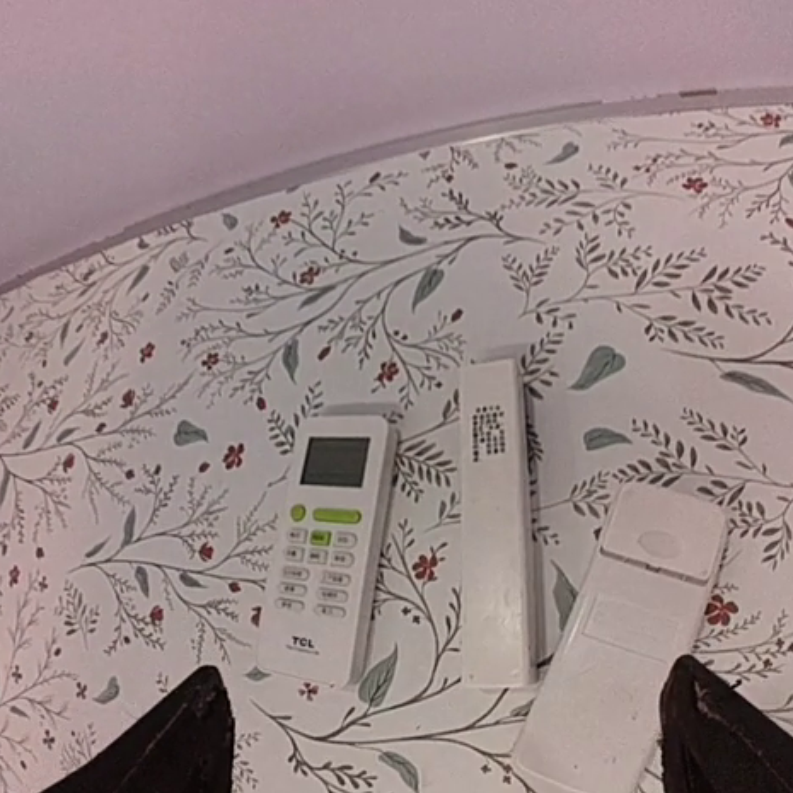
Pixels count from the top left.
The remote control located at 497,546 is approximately 3.0 cm in width.
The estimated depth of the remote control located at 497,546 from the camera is 24.2 cm.
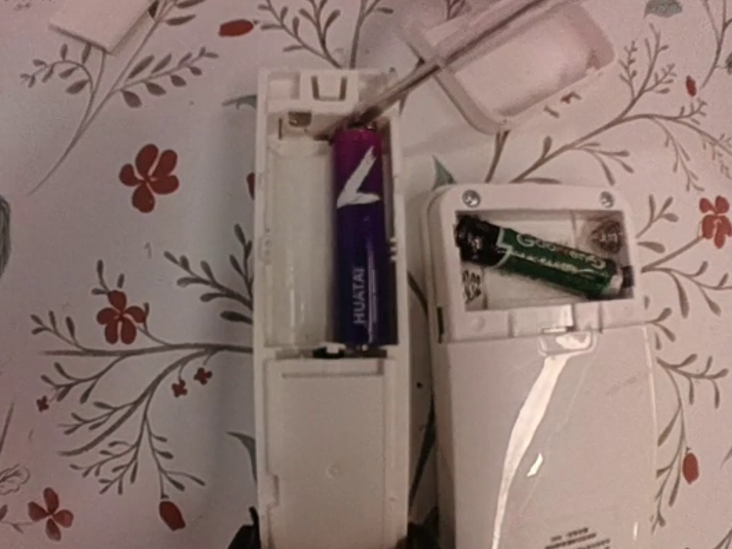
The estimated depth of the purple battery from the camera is 8.6 cm.
